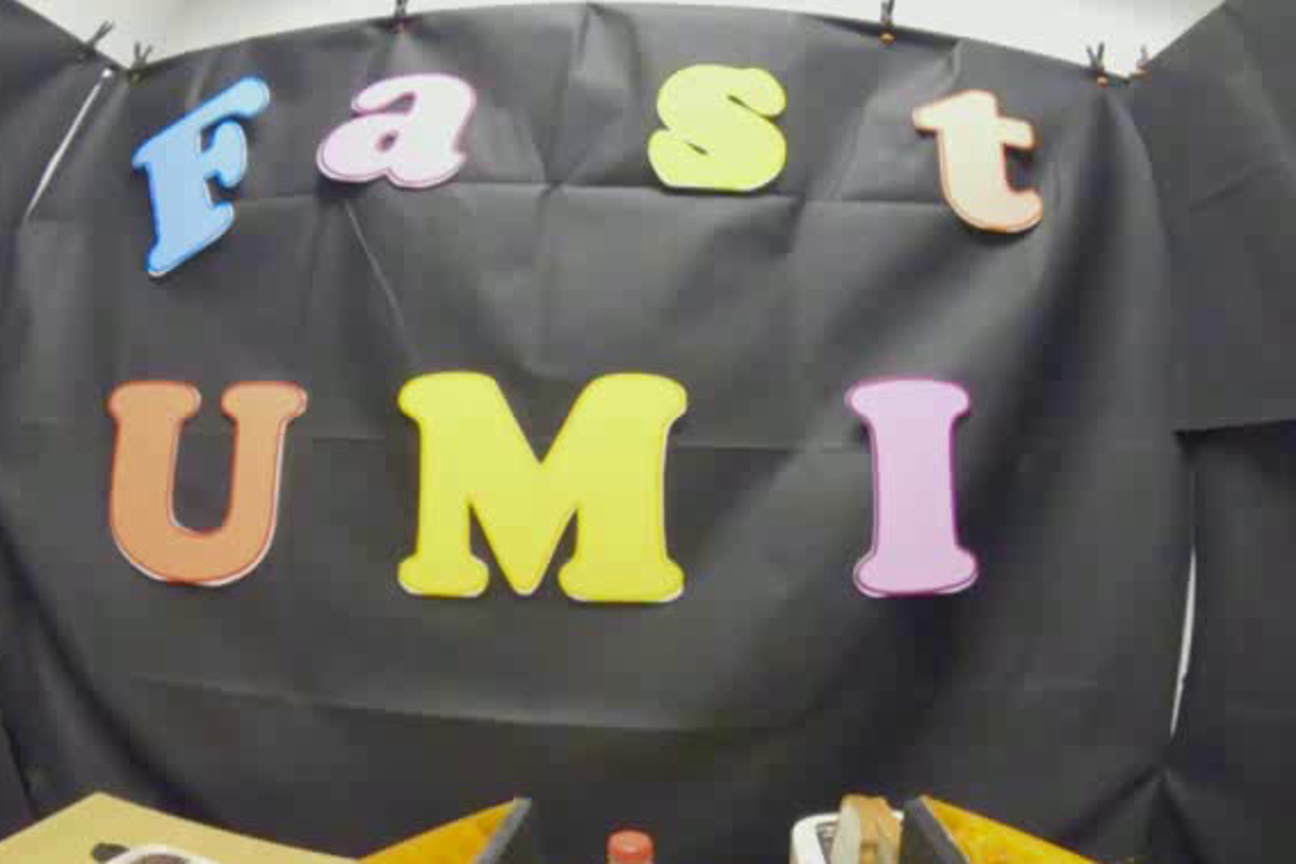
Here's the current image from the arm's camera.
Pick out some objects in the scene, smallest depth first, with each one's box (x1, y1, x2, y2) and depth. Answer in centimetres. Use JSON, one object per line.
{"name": "orange foam letter", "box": [107, 381, 308, 586], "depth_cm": 76.5}
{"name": "blue foam letter", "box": [132, 75, 269, 276], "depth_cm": 79.8}
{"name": "yellow foam letter", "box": [397, 372, 687, 604], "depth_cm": 84.7}
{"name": "yellow foam letter", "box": [648, 64, 787, 191], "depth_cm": 91.7}
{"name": "orange foam letter", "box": [913, 89, 1043, 233], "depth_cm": 94.2}

